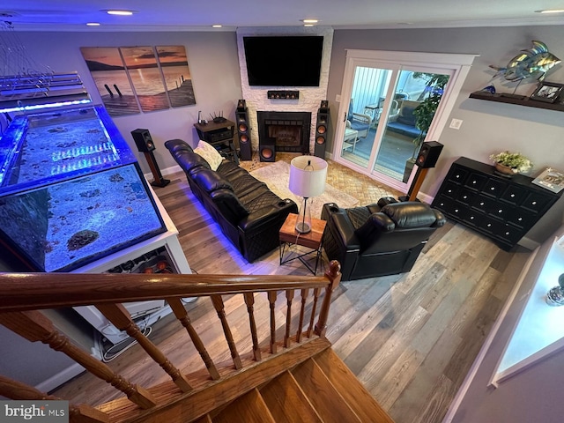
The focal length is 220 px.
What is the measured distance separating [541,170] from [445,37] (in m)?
2.00

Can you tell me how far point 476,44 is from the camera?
258 centimetres

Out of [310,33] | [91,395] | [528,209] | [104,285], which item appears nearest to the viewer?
[104,285]

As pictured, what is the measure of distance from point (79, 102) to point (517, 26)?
4.65m

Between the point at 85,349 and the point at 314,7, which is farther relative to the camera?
the point at 85,349

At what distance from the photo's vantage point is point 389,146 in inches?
189

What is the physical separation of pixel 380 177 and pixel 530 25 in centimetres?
242

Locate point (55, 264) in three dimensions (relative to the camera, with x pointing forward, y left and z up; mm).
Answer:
(1431, 1484, -350)

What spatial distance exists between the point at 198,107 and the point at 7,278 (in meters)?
4.42

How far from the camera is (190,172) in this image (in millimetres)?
2430

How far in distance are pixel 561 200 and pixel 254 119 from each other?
4.80 meters

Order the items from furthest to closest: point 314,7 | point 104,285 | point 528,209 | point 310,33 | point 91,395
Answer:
point 310,33 > point 528,209 > point 91,395 > point 314,7 > point 104,285

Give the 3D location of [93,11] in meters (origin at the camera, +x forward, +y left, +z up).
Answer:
(1.44, 1.24, 1.32)

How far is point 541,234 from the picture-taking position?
9.02 ft

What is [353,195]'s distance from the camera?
3.87 metres

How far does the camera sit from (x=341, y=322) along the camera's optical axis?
2150 mm

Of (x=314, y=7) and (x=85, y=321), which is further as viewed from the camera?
(x=85, y=321)

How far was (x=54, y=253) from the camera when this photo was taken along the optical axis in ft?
4.73

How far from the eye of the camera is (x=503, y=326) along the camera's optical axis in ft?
6.23

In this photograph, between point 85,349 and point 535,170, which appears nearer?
point 85,349

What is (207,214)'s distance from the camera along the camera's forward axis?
11.2 feet

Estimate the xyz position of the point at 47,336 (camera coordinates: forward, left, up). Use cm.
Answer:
(55, 59, -31)

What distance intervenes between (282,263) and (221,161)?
2.01m
